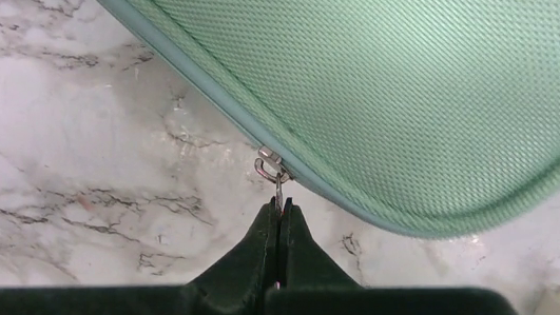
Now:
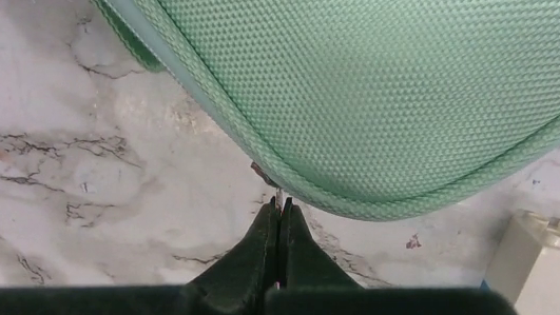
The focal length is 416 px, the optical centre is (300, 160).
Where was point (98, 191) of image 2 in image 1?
[171, 243]
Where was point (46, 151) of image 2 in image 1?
[129, 205]
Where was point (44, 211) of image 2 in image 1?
[119, 258]
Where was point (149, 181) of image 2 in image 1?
[218, 238]
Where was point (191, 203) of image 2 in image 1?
hidden
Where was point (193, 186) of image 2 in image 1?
hidden
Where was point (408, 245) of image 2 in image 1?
hidden
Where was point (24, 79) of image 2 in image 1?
[118, 142]
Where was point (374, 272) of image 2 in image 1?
out of view
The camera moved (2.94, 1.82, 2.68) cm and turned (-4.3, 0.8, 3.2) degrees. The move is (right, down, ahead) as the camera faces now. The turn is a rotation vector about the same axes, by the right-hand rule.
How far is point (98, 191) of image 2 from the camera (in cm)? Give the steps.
In image 1: (171, 243)
Lens distortion: small
Without the rotation = (171, 243) rotated by (4.3, -0.8, -3.2) degrees = (170, 218)
Parallax in x = 170 - 98 = 72 px
Pixels from centre = 170 - 300 = -130 px
Depth = (focal length · move right - pixels from centre · move ahead) / parallax = (416 · 2.94 - (-130) · 2.68) / 72 = (1223.04 - (-348.4)) / 72 = 1571.44 / 72 = 21.8 cm
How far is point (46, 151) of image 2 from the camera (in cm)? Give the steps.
In image 1: (129, 205)
Lens distortion: small
Without the rotation = (129, 205) rotated by (4.3, -0.8, -3.2) degrees = (125, 183)
Parallax in x = 125 - 46 = 79 px
Pixels from centre = 125 - 300 = -175 px
Depth = (focal length · move right - pixels from centre · move ahead) / parallax = (416 · 2.94 - (-175) · 2.68) / 79 = (1223.04 - (-469)) / 79 = 1692.04 / 79 = 21.4 cm
